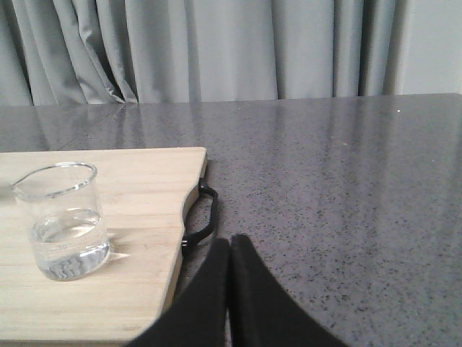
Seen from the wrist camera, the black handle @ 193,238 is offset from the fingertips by 1.1 inches to the left.
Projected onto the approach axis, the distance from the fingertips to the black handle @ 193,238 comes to 5.1 inches.
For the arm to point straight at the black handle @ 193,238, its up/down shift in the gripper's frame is 2.9 inches down.
